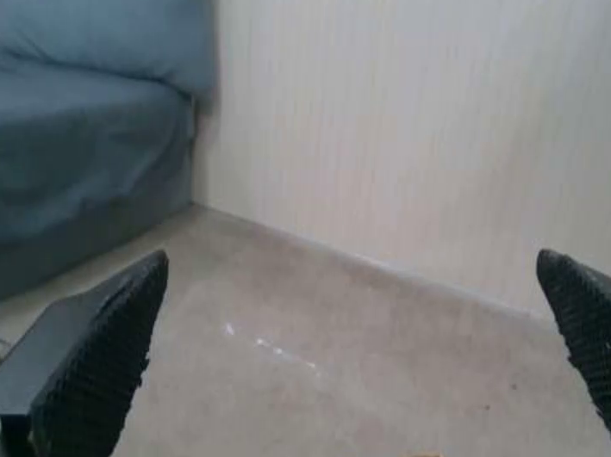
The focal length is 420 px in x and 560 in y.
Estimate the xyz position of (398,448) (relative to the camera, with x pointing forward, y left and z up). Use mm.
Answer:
(658, -150, -265)

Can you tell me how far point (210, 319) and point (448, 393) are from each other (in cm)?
49.0

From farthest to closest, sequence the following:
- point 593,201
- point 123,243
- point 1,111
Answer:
point 123,243 > point 593,201 > point 1,111

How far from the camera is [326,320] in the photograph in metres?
0.931

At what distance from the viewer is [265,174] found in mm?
1251

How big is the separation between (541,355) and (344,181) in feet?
1.901

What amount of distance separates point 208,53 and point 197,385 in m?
0.732

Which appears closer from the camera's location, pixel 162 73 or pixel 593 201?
pixel 593 201

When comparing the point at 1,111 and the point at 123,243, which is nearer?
the point at 1,111

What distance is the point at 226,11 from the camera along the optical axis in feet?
3.861

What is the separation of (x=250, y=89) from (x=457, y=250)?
2.147 ft

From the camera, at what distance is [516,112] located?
96.5 cm

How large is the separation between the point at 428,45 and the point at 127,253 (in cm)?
83.1

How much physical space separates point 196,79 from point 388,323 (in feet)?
2.329

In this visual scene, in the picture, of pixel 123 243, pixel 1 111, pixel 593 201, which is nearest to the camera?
pixel 1 111

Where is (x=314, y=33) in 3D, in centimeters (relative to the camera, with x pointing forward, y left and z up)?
(109.9, -2.3, 37.3)

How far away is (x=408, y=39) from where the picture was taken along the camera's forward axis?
1016mm

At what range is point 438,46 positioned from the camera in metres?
0.995

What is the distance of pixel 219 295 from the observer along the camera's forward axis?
0.962m

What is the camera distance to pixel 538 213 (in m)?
0.996

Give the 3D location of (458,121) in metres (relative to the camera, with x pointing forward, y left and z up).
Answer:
(1.015, -0.370, 0.192)

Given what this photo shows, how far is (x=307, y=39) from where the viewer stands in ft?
3.639

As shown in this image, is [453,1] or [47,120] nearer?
[47,120]
